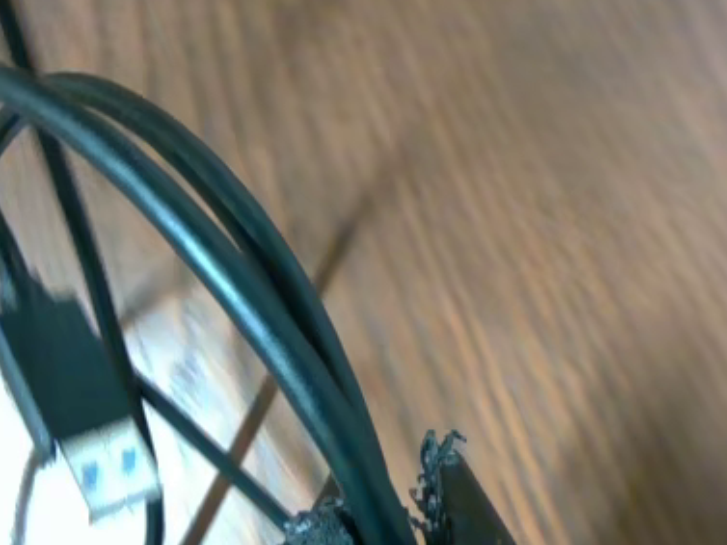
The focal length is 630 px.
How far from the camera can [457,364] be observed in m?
0.179

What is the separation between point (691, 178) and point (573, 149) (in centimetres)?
3.7

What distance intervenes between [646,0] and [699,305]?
105mm

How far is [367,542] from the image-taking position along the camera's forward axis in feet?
0.224

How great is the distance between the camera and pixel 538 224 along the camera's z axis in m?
0.189

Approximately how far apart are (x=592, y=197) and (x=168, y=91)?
14.2cm

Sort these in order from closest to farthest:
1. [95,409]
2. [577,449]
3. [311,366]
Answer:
[311,366] < [95,409] < [577,449]

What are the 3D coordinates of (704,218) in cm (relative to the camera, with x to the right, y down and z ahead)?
(10.3, -1.6, 18.5)

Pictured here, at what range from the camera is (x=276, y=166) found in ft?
0.658

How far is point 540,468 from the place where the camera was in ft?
0.554

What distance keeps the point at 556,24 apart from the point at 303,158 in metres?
0.096

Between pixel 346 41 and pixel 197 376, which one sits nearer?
pixel 197 376

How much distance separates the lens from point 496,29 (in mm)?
209

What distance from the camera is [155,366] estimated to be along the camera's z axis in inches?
7.29

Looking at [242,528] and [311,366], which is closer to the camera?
[311,366]

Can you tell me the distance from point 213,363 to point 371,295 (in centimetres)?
5.0

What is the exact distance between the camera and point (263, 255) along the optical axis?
0.079m

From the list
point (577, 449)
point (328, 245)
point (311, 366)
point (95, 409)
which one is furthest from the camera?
point (328, 245)

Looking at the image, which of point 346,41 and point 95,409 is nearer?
point 95,409

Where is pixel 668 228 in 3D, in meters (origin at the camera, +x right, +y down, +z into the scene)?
(0.092, -0.013, 0.185)

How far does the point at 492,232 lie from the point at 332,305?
53 mm

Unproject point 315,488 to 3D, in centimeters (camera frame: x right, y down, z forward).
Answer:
(-1.3, 6.0, 17.2)

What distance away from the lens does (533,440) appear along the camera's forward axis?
0.171 metres
